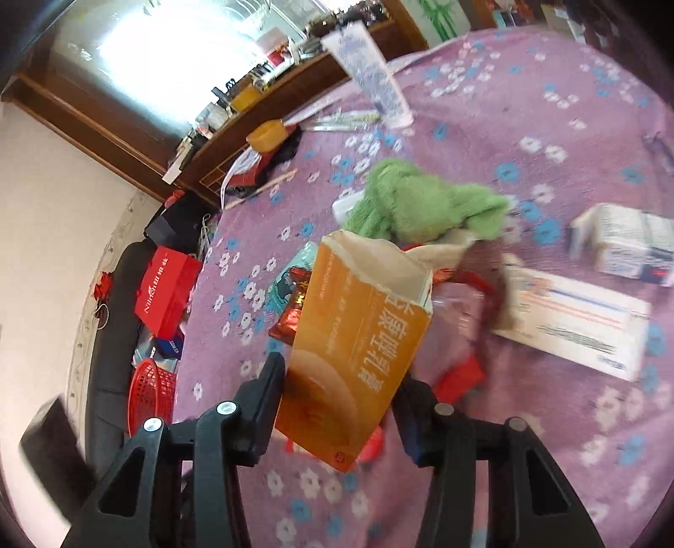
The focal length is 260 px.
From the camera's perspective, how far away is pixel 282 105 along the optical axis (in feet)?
2.195

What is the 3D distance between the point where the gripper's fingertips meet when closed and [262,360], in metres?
0.161

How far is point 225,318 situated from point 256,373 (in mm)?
117

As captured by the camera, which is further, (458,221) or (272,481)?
(272,481)

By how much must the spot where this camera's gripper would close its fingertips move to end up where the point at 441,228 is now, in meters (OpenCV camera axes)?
(0.077, -0.082, 0.040)

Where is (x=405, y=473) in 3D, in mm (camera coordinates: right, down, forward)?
(50, 125, 140)

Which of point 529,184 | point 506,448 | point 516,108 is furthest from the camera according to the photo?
point 516,108

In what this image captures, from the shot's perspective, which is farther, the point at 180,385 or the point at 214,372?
the point at 180,385

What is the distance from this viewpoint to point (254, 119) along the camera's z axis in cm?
72.2

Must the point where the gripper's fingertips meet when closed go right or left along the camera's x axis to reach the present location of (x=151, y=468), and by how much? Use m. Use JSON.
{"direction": "left", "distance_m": 0.049}

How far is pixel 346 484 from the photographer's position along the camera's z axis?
159 mm

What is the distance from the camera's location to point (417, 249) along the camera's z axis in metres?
0.155

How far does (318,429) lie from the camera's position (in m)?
0.102

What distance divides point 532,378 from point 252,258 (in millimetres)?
354

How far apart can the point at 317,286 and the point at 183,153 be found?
1.197 meters

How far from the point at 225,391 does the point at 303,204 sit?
266 mm

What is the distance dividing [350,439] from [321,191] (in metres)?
0.303

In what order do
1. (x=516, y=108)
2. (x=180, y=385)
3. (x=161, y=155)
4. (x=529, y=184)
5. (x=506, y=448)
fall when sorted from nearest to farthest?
1. (x=506, y=448)
2. (x=529, y=184)
3. (x=516, y=108)
4. (x=180, y=385)
5. (x=161, y=155)

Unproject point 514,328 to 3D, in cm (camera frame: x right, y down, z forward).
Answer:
(11.0, 2.2, 12.7)

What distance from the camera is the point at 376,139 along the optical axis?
30.7 centimetres

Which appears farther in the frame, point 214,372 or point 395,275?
point 214,372

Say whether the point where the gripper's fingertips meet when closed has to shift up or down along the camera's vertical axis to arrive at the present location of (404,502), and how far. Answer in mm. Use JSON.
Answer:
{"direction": "down", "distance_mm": 109}

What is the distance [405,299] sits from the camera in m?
0.074

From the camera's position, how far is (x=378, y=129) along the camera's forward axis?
0.315m

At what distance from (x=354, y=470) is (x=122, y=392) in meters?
1.306

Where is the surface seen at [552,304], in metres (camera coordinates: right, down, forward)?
(0.134, 0.008, 0.116)

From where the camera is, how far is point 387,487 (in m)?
0.142
